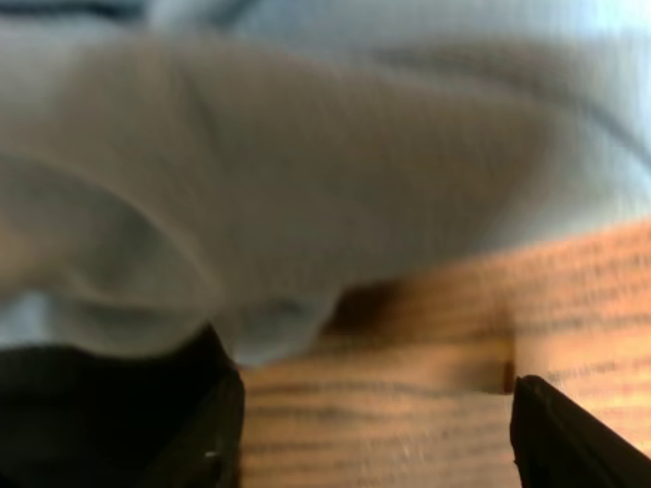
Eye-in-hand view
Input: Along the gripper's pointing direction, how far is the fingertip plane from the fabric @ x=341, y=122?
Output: about 0.015 m
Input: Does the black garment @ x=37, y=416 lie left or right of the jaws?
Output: left
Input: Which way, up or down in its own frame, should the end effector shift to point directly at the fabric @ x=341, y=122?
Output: up
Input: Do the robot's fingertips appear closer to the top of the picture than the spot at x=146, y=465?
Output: yes
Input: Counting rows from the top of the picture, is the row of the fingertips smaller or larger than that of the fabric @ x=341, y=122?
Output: larger
